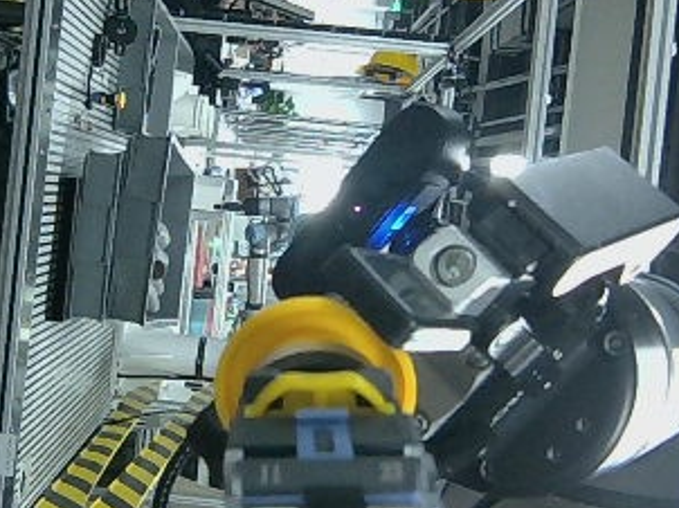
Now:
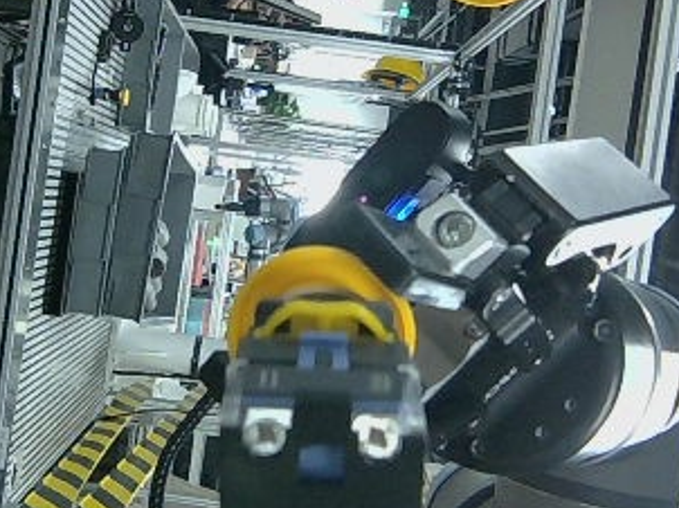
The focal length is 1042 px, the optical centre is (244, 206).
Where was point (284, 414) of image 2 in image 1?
moved
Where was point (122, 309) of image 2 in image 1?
[125, 312]
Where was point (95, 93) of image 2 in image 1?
[91, 97]
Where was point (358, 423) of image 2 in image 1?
moved
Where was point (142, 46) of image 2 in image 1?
[136, 49]
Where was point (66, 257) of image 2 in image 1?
[67, 262]
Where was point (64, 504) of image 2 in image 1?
out of view
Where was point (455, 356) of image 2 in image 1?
moved
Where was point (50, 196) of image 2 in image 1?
[49, 202]
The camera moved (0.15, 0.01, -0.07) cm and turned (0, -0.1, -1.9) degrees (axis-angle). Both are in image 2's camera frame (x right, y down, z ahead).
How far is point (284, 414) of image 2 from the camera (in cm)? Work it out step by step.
In image 1: it moved, so can't triangulate
Depth by eye ~ 30.9 cm
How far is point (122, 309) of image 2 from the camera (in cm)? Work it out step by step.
In image 1: (125, 312)
Lens distortion: small
Without the rotation = (125, 312) rotated by (0, 0.1, 1.9) degrees = (123, 308)
Shift in x = 123 - 122 = 1 px, too small to triangulate
Depth by eye ~ 220.2 cm
